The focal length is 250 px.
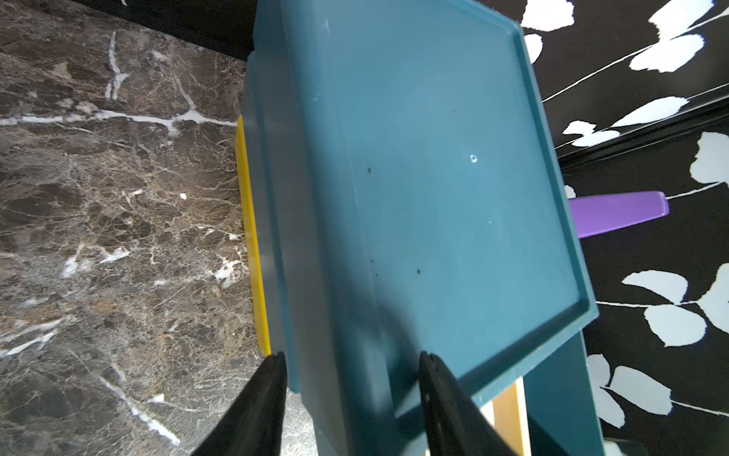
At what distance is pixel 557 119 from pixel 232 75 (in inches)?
23.07

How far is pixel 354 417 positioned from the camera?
82 mm

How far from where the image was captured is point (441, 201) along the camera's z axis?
0.394ft

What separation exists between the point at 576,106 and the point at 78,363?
0.75 metres

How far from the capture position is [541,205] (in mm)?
165

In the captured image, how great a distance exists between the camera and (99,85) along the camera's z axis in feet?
0.81

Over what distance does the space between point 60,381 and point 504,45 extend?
40.8cm

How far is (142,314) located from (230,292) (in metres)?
0.07

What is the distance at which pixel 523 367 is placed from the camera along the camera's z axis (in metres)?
0.12

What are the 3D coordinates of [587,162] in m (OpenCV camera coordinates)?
(0.575, -0.137, 0.636)

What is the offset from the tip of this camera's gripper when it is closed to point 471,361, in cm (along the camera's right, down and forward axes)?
(4.9, 0.7, 1.6)

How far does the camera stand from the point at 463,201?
0.419 ft

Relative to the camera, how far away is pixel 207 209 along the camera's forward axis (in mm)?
271

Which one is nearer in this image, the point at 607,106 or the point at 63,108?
the point at 63,108

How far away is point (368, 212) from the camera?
0.10 m

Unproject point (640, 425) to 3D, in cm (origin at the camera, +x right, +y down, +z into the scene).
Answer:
(59.0, 40.0, 53.3)

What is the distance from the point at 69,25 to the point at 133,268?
22.7 centimetres

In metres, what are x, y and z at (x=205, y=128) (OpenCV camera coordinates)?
(-0.169, -0.097, 0.285)

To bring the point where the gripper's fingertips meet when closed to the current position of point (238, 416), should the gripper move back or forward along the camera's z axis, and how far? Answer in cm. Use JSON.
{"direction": "back", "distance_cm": 3.5}

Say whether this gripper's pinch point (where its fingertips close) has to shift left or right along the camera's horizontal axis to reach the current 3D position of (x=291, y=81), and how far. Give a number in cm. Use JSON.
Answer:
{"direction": "left", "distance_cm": 2.6}

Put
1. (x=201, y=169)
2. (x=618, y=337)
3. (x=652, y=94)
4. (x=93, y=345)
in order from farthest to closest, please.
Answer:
(x=618, y=337), (x=652, y=94), (x=201, y=169), (x=93, y=345)

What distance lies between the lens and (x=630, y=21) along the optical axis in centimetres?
31.6

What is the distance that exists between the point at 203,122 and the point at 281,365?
0.29 m

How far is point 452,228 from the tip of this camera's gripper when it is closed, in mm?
69

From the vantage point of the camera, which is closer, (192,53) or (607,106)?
(192,53)

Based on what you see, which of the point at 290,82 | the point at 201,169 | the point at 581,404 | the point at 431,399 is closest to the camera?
the point at 431,399

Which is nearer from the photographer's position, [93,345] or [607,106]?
[93,345]
